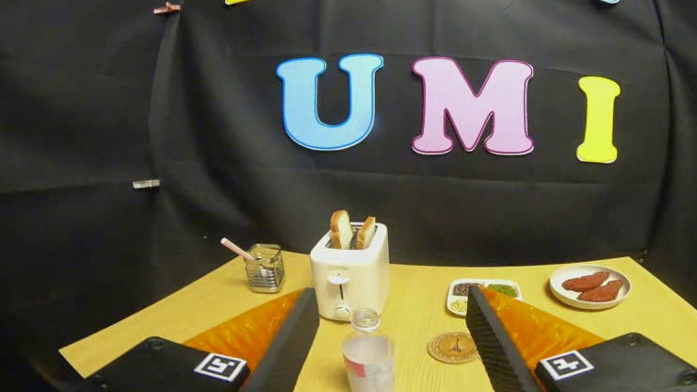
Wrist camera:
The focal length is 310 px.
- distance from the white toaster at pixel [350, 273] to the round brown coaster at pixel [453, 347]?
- 22.4 cm
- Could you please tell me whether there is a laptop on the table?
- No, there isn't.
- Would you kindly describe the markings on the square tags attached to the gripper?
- The tags have black-and-white square marker patterns on them.
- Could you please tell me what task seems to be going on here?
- Handling a bottle at a breakfast-style table
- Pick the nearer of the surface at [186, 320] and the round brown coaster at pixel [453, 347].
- the round brown coaster at pixel [453, 347]
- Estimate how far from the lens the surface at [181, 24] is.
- 90.6 cm
